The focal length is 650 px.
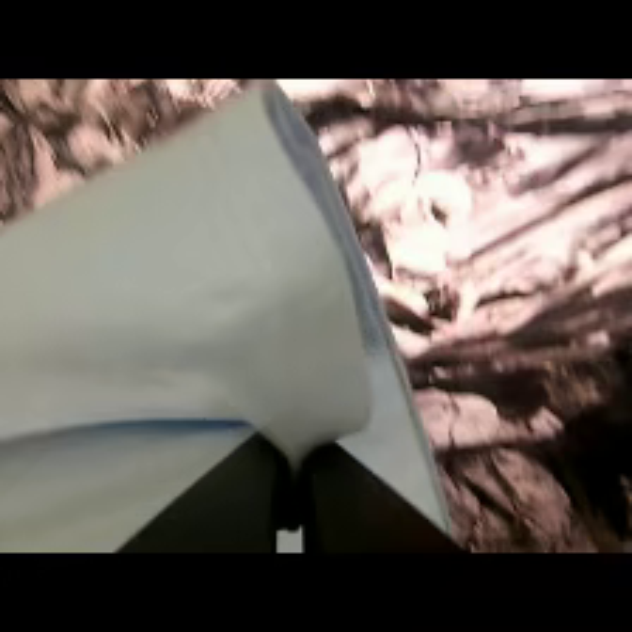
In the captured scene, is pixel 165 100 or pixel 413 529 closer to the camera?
pixel 413 529

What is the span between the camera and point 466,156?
0.713 ft

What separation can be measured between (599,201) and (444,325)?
0.064m

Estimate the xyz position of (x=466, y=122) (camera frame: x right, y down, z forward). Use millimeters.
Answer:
(64, -76, 214)

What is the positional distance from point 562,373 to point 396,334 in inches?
2.34

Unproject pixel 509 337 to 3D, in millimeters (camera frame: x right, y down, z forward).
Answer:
(83, -5, 231)

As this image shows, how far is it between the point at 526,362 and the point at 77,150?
0.611 feet

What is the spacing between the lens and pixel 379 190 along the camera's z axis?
22.8cm

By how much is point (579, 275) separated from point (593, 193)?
27 mm

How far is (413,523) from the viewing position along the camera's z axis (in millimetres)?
145

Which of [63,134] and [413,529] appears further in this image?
[63,134]

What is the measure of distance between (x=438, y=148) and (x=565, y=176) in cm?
4.2

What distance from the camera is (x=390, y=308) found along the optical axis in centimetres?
23.9

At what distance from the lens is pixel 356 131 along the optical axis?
224 mm

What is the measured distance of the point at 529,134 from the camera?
0.211m

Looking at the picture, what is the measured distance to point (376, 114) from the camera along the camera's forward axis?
0.221 metres

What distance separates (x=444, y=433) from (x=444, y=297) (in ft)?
0.174

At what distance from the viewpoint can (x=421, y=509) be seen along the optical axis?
25.0 cm

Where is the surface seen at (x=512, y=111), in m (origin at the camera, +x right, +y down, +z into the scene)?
(0.077, -0.078, 0.210)

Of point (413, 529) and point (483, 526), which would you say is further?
point (483, 526)

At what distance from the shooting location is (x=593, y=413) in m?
0.229
